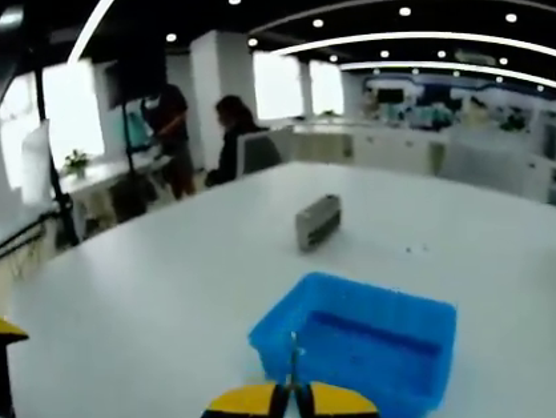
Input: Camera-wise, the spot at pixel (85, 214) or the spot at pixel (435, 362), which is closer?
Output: the spot at pixel (435, 362)
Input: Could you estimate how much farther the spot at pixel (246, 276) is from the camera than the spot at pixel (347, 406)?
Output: 13.4 inches
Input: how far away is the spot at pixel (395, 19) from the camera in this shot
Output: 138.7 inches
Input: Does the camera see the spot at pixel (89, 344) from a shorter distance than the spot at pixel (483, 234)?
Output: yes
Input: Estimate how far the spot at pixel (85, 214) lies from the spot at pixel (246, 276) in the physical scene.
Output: 78.9 inches
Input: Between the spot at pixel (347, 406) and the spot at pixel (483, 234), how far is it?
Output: 21.6 inches
